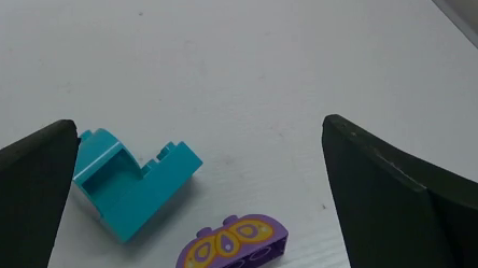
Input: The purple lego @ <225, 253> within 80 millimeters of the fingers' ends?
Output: no
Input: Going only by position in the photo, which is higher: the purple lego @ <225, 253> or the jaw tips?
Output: the jaw tips
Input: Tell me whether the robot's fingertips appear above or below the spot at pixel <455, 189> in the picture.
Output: above
